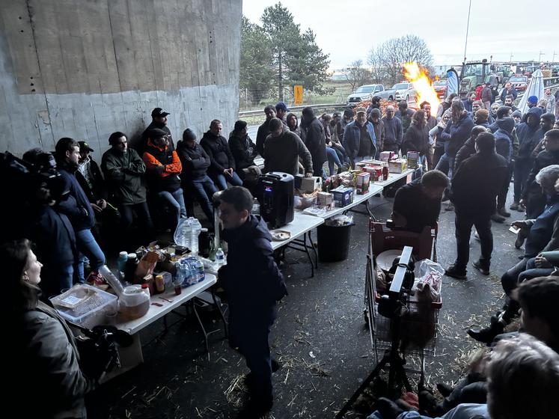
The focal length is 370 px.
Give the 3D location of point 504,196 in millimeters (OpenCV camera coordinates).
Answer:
(4327, -252, 7012)

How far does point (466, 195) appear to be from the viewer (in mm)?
4582

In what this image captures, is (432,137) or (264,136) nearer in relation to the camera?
(264,136)

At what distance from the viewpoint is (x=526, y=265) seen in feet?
12.0

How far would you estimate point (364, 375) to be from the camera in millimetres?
3326

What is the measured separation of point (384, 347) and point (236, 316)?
133 cm

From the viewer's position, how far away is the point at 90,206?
4.27 meters

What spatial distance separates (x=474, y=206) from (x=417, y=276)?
73.0 inches

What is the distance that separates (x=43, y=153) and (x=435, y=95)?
845 inches

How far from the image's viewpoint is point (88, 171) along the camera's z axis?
519cm

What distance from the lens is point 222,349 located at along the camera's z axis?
145 inches

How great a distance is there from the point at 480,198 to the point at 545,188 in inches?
28.9

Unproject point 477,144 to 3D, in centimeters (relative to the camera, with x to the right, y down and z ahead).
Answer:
(244, -80, 448)

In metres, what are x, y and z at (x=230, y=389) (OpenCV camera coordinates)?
(-0.43, 1.58, 3.20)

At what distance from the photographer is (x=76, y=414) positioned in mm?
1979

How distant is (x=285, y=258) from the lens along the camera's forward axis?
5.59 meters

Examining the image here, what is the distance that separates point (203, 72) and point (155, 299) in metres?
5.65

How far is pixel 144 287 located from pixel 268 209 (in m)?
1.86

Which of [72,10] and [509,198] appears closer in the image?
[72,10]

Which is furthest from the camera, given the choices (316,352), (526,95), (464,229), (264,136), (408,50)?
(408,50)

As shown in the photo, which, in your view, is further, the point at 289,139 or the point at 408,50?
the point at 408,50

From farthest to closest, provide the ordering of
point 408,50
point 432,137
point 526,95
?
point 408,50 → point 526,95 → point 432,137

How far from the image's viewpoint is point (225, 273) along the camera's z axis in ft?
8.94
